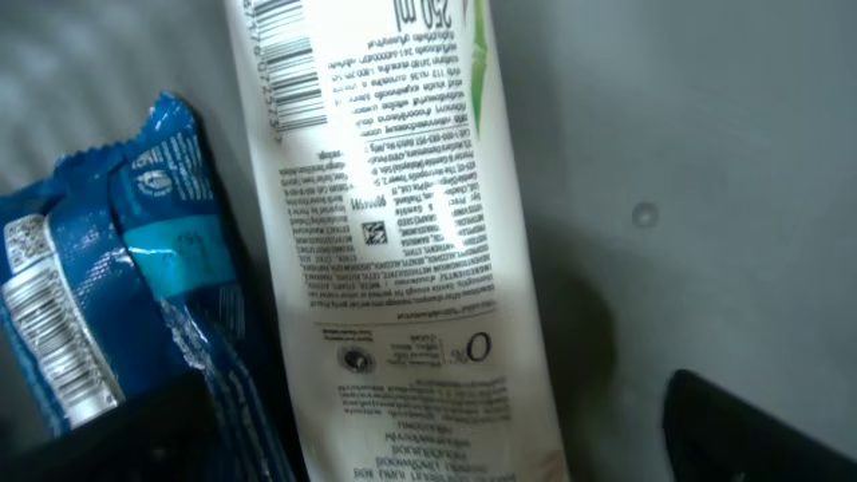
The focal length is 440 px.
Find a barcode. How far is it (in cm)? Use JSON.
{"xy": [46, 316], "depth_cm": 9.7}
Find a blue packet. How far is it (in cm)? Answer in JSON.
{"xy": [126, 313], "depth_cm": 9.8}
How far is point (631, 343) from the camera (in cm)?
11.9
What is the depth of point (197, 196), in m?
0.107
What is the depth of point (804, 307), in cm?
11.6
